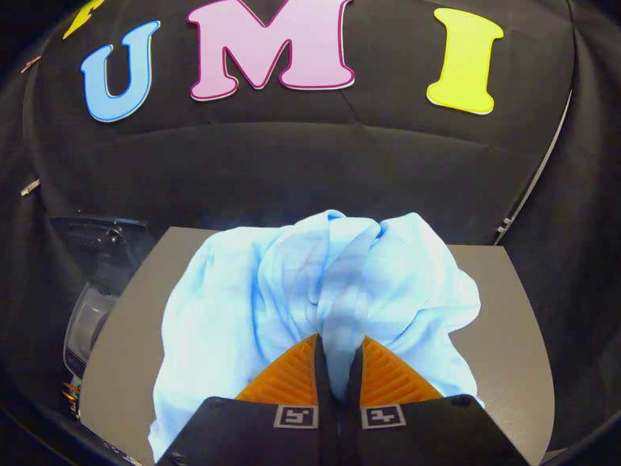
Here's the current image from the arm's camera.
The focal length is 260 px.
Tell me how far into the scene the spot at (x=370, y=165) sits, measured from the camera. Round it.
21 inches
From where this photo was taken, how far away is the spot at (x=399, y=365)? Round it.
4 inches
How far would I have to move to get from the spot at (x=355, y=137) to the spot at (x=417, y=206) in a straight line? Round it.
10 inches
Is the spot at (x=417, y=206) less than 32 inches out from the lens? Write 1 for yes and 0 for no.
1
